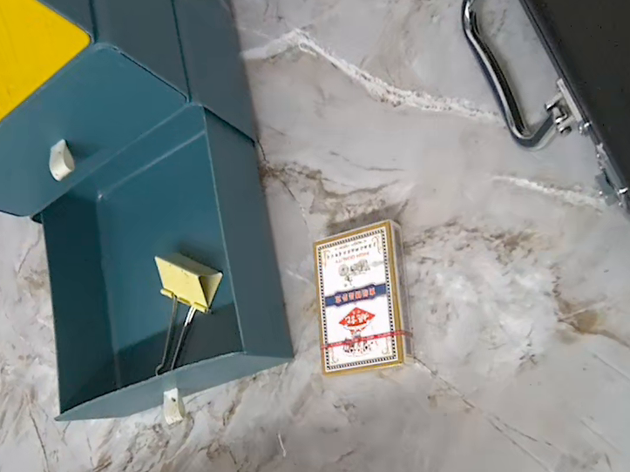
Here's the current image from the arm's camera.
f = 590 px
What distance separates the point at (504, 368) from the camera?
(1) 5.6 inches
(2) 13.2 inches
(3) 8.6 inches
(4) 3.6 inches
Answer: 2
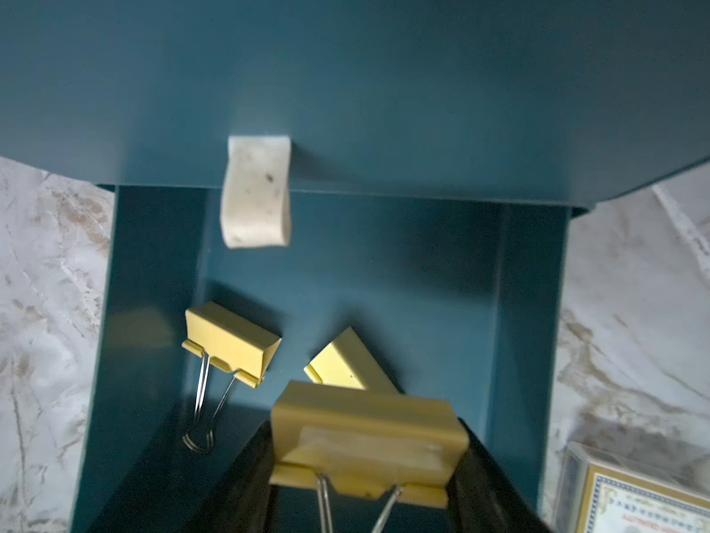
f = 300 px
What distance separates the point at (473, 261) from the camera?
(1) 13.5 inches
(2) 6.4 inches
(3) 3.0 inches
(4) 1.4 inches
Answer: 2
